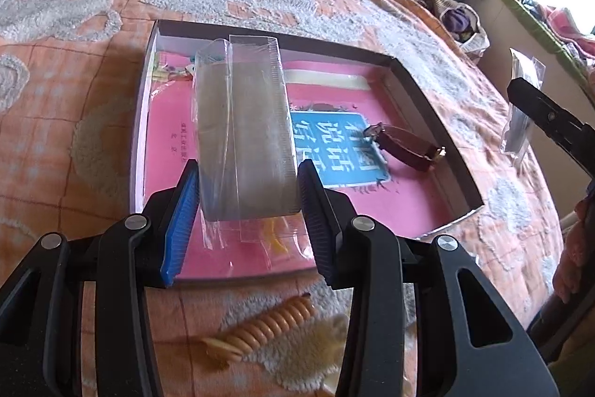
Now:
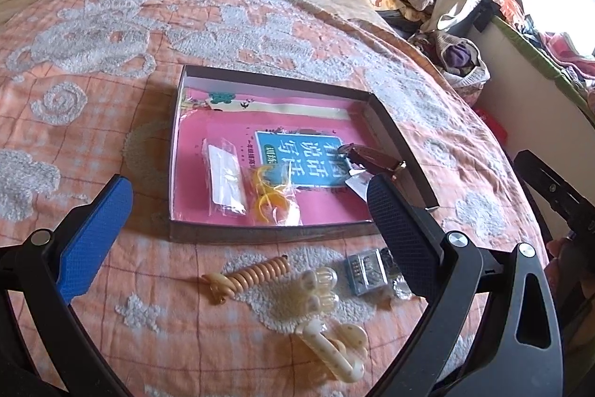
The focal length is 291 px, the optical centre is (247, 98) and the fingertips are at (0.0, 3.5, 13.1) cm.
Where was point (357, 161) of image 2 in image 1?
[387, 147]
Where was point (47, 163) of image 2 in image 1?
out of view
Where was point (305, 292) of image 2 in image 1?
[336, 341]
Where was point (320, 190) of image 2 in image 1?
[346, 191]
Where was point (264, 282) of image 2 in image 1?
[280, 334]
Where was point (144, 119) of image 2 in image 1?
[101, 98]
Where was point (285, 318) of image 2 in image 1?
[309, 373]
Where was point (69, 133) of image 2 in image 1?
[5, 124]
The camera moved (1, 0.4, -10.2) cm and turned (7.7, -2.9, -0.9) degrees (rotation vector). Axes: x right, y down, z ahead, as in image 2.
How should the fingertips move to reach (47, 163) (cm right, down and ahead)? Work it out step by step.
In image 1: out of view, so can't triangulate
Depth ≈ 24.4 cm
Right of the camera ≈ -20.7 cm
Down from the camera ≈ 6.7 cm
Offset = (right, down, depth) − fingertips = (-20.7, 6.7, 24.4) − (0.0, 3.5, 13.1) = (-20.7, 3.2, 11.3) cm
If I closed now, would that point be between the fingertips? no
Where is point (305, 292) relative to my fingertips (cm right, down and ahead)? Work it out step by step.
In image 1: (336, 341)
Lens distortion: too large to triangulate
Depth ≈ 20.3 cm
Right of the camera ≈ 4.9 cm
Down from the camera ≈ 16.4 cm
Offset = (right, down, depth) − fingertips = (4.9, 16.4, 20.3) − (0.0, 3.5, 13.1) = (4.9, 12.9, 7.2) cm
If I closed now, would that point be between the fingertips? no
